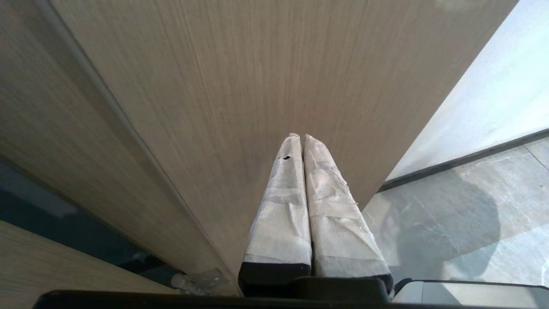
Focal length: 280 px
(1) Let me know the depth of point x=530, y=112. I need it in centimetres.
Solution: 75.3
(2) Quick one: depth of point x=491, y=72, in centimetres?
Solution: 50.3
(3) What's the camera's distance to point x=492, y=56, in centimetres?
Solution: 46.0
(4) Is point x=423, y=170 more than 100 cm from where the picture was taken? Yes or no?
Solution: no
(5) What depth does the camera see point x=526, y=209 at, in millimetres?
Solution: 828
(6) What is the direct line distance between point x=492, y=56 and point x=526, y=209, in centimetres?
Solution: 62.1
